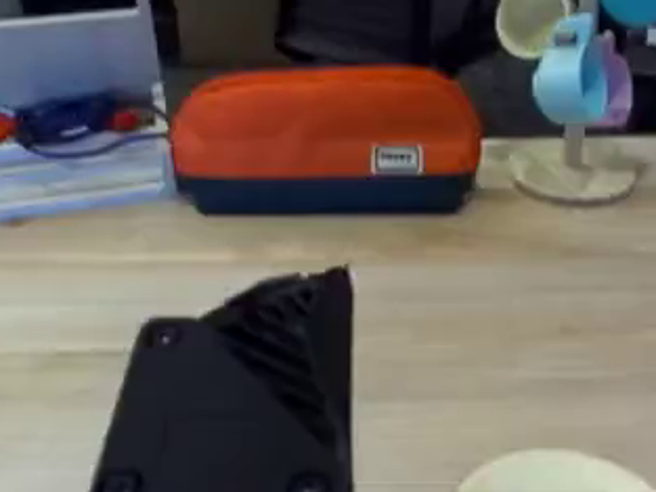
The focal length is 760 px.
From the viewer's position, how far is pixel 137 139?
1.963 feet

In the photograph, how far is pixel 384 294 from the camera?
0.50 meters

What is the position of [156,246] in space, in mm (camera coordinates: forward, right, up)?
(556, -124, 0)

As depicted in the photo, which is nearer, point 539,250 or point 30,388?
point 30,388

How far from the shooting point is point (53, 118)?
62.1 cm

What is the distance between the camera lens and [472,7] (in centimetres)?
193.3

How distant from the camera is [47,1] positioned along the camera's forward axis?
10.018ft

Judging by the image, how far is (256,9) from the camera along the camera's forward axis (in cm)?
305.0

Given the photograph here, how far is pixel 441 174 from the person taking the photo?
56.4cm

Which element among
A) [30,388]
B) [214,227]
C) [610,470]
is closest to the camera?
[610,470]

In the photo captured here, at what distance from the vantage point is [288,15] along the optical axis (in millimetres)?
2115

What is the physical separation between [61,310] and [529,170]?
1.204 ft

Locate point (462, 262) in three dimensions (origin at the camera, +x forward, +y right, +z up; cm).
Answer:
(52.5, 9.3, -1.2)

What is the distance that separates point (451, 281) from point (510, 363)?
8.3cm

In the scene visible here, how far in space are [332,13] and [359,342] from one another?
169.5 cm

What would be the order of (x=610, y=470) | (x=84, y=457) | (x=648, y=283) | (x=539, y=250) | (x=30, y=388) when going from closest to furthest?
1. (x=610, y=470)
2. (x=84, y=457)
3. (x=30, y=388)
4. (x=648, y=283)
5. (x=539, y=250)

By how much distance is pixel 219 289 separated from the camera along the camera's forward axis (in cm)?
50.8

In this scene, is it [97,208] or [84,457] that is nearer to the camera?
[84,457]

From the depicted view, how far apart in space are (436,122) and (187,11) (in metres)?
2.75

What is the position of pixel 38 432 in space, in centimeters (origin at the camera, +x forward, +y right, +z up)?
(41.2, -15.3, -9.9)

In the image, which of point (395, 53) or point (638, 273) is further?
point (395, 53)

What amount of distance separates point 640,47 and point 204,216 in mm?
1333

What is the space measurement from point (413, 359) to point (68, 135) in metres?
0.33
